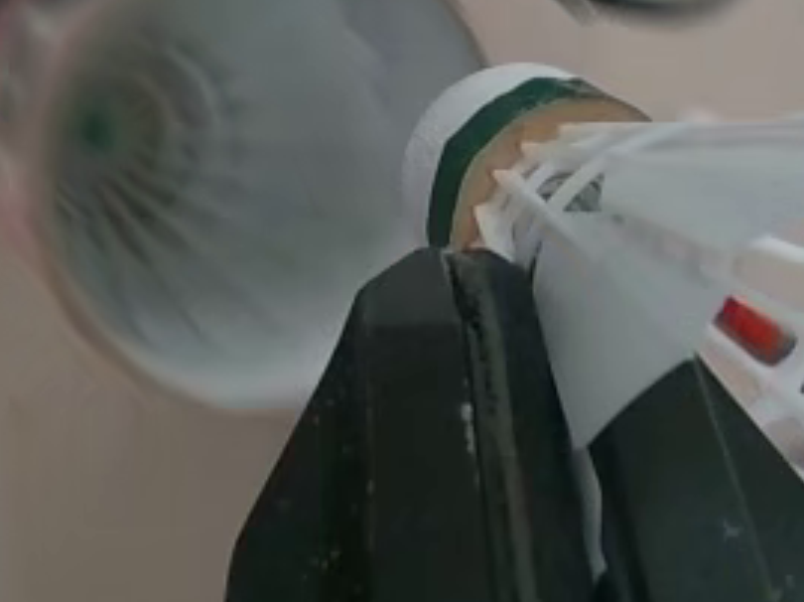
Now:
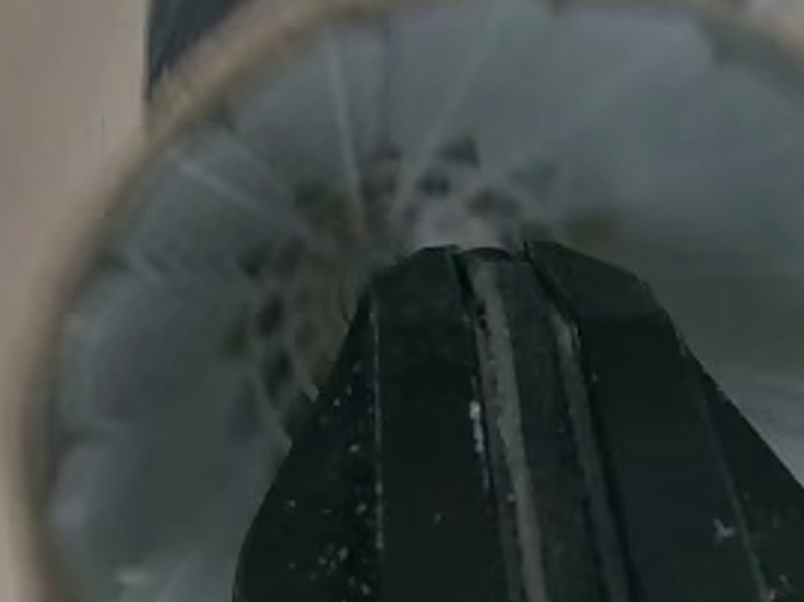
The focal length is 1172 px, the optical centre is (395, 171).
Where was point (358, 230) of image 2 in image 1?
[146, 49]
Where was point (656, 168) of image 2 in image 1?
[323, 25]
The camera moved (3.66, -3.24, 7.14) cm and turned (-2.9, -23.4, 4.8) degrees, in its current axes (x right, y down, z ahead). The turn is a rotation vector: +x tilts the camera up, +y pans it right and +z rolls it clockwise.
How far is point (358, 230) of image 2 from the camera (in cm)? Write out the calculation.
In image 1: (146, 49)
Lens distortion: small
With the camera's turn undone = (146, 49) rotated by (2.9, 23.4, -4.8) degrees = (619, -10)
Disparity in x = 619 − 358 = 261 px
Pixels from centre = 619 − 395 = 224 px
Depth = (focal length × move right − pixels from centre × move ahead) ÷ disparity = (1172 × 3.66 − 224 × 7.14) ÷ 261 = (4289.52 − 1599.36) ÷ 261 = 2690.16 ÷ 261 = 10.3 cm
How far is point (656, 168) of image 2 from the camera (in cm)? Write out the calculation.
In image 1: (323, 25)
Lens distortion: small
With the camera's turn undone = (323, 25) rotated by (2.9, 23.4, -4.8) degrees = (804, -61)
Disparity in y = -61 − 168 = -229 px
Pixels from centre = -61 − 171 = -232 px
Depth = (focal length × move down − pixels from centre × move ahead) ÷ disparity = (1172 × (-3.24) − (-232) × 7.14) ÷ (-229) = (-3797.28 − (-1656.48)) ÷ (-229) = -2140.8 ÷ (-229) = 9.3 cm
